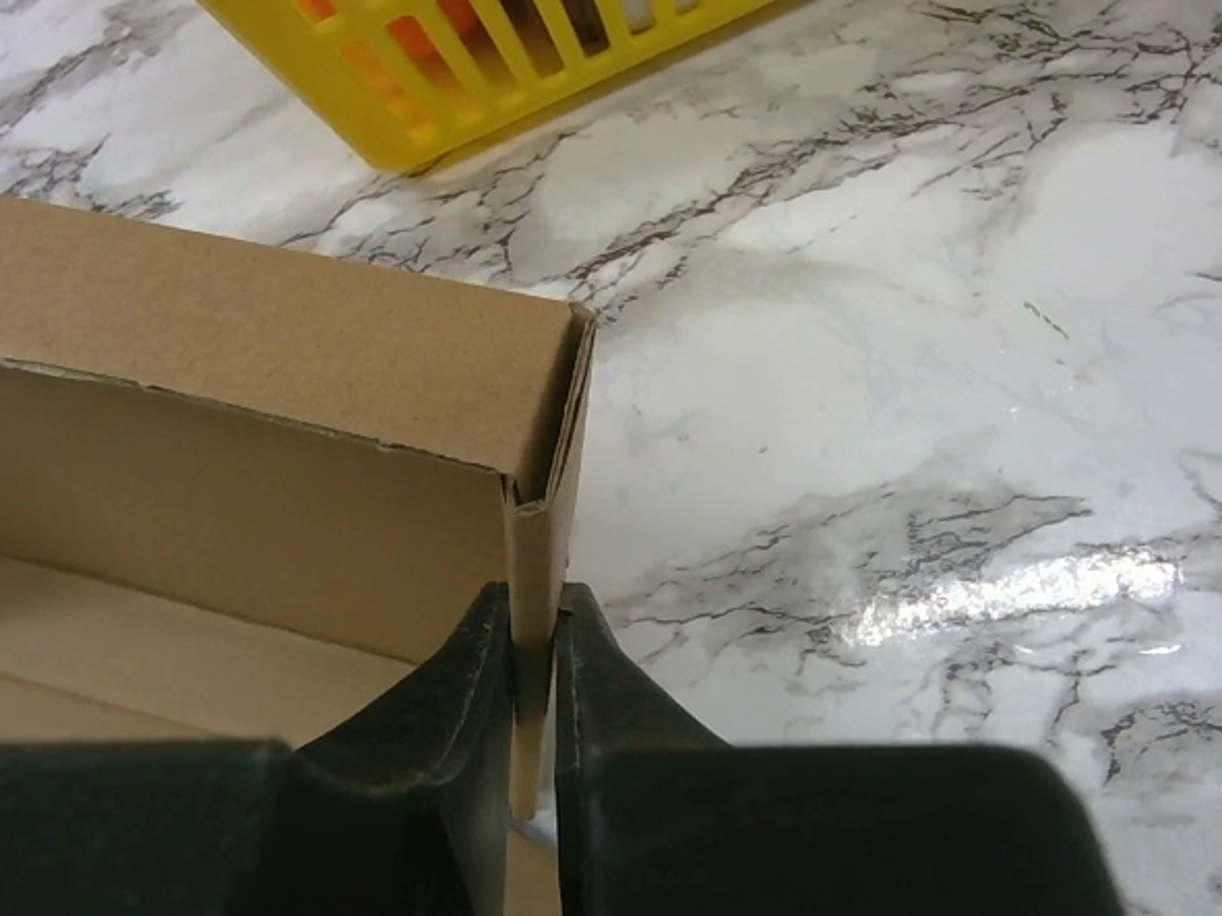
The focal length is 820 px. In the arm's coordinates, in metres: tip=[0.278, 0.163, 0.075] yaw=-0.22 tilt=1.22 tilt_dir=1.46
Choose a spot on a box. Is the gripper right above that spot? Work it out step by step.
Box: pixel (220, 476)
Spot straight below the gripper: (621, 655)
Gap right in the picture ≈ -0.065 m
Gap up in the picture ≈ 0.030 m
Picture right, in the arm's axes = (cos(yaw), sin(yaw)) = (cos(-0.22), sin(-0.22)) = (0.976, -0.218)
Picture up, in the arm's axes = (-sin(yaw), cos(yaw)) = (0.218, 0.976)
Move = gap right × picture right + gap up × picture up = -0.065 × (0.976, -0.218) + 0.030 × (0.218, 0.976) = (-0.057, 0.043) m
New position = tip + move = (0.278, 0.163) + (-0.057, 0.043) = (0.221, 0.206) m
Length of the move = √((-0.057)² + 0.043²) = 0.071 m
Lined up (within 0.02 m)? 0.071 ≥ 0.02, so no
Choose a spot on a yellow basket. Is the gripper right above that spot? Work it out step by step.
Yellow basket: pixel (412, 77)
Spot straight below the gripper: (621, 655)
Gap right in the picture ≈ -0.041 m
Gap up in the picture ≈ 0.153 m
Picture right, in the arm's axes = (cos(yaw), sin(yaw)) = (cos(-0.22), sin(-0.22)) = (0.976, -0.218)
Picture up, in the arm's axes = (-sin(yaw), cos(yaw)) = (0.218, 0.976)
Move = gap right × picture right + gap up × picture up = -0.041 × (0.976, -0.218) + 0.153 × (0.218, 0.976) = (-0.007, 0.158) m
New position = tip + move = (0.278, 0.163) + (-0.007, 0.158) = (0.271, 0.321) m
Length of the move = √((-0.007)² + 0.158²) = 0.158 m
Lined up (within 0.02 m)? 0.158 ≥ 0.02, so no
